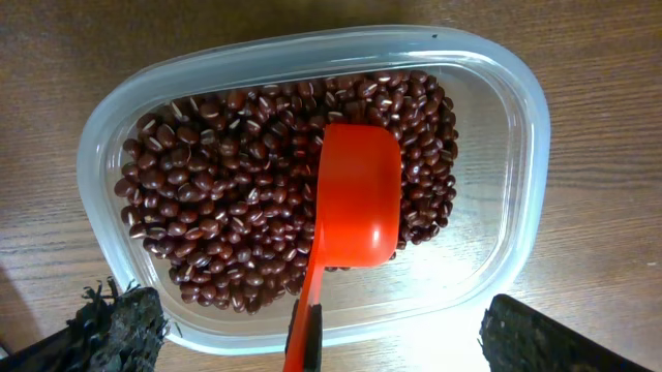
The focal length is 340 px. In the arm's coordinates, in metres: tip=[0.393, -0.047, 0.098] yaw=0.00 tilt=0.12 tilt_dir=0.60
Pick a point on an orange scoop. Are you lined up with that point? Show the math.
Orange scoop: pixel (357, 191)
Where the gripper would land: (319, 247)
Offset right in the picture ~ 0.014 m
Offset up in the picture ~ 0.022 m
Picture right, in the arm's axes = (cos(yaw), sin(yaw)) = (cos(0.00), sin(0.00)) = (1.000, 0.000)
Picture up, in the arm's axes = (-sin(yaw), cos(yaw)) = (0.000, 1.000)
Move = offset right * picture right + offset up * picture up = 0.014 * (1.000, 0.000) + 0.022 * (0.000, 1.000) = (0.014, 0.022) m
Goal = tip + move = (0.393, -0.047) + (0.014, 0.022) = (0.407, -0.025) m
Distance to move = sqrt(0.014**2 + 0.022**2) = 0.026 m
Lined up (within 0.02 m)? 0.026 >= 0.02, so no
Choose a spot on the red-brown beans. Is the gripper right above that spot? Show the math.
Red-brown beans: pixel (218, 176)
Where the gripper would land: (319, 247)
Offset right in the picture ~ -0.037 m
Offset up in the picture ~ 0.025 m
Picture right, in the arm's axes = (cos(yaw), sin(yaw)) = (cos(0.00), sin(0.00)) = (1.000, 0.000)
Picture up, in the arm's axes = (-sin(yaw), cos(yaw)) = (0.000, 1.000)
Move = offset right * picture right + offset up * picture up = -0.037 * (1.000, 0.000) + 0.025 * (0.000, 1.000) = (-0.037, 0.025) m
Goal = tip + move = (0.393, -0.047) + (-0.037, 0.025) = (0.356, -0.022) m
Distance to move = sqrt((-0.037)**2 + 0.025**2) = 0.045 m
Lined up (within 0.02 m)? 0.045 >= 0.02, so no
